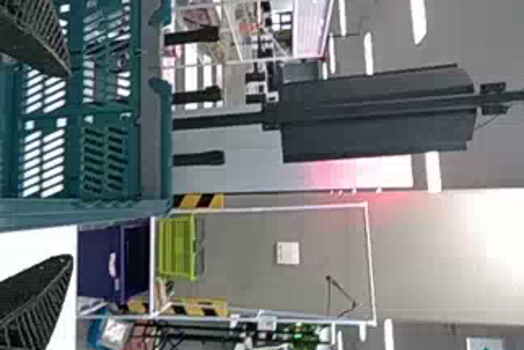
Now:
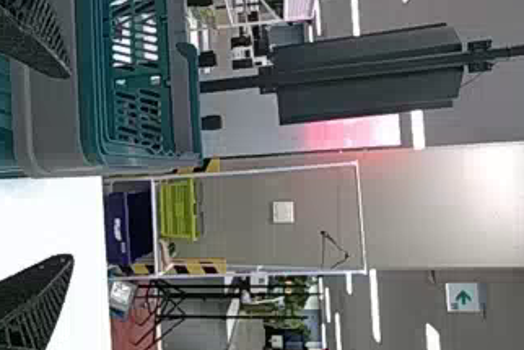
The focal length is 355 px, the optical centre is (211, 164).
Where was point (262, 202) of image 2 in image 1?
[266, 242]
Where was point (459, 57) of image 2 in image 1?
[472, 99]
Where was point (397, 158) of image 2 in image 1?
[410, 201]
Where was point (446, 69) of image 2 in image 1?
[459, 110]
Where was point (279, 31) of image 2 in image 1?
[292, 68]
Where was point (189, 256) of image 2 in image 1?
[188, 295]
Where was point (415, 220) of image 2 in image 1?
[430, 269]
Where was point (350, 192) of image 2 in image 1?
[359, 235]
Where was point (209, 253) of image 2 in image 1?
[208, 293]
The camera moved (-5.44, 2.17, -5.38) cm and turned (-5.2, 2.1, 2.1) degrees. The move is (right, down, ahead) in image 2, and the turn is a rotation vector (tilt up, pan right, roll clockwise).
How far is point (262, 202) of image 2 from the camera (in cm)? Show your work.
Match in image 1: (266, 242)
Lens distortion: small
Without the rotation = (266, 242) rotated by (5.2, -2.1, -2.1) degrees = (254, 207)
Parallax in x = 254 - 262 = -8 px, too small to triangulate
Depth ≈ 215.5 cm
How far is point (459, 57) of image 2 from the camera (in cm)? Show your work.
Match in image 1: (472, 99)
Lens distortion: small
Without the rotation = (472, 99) rotated by (5.2, -2.1, -2.1) degrees = (455, 58)
Parallax in x = 455 - 459 = -4 px, too small to triangulate
Depth ≈ 127.4 cm
